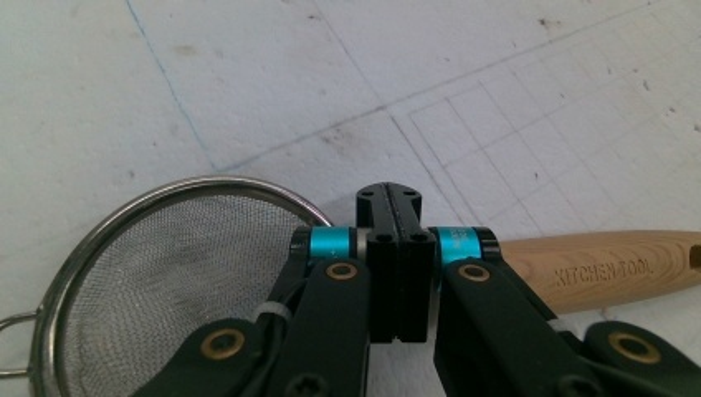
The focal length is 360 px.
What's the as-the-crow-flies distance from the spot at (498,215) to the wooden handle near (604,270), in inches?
Roughly 1.4 in.
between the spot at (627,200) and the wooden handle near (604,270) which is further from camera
The spot at (627,200).
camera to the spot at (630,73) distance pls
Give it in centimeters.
Roughly 17.6 cm.
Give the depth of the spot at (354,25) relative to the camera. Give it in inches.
Roughly 5.7 in.
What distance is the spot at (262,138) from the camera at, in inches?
Roughly 4.6 in.
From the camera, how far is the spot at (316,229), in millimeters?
Roughly 80 mm.
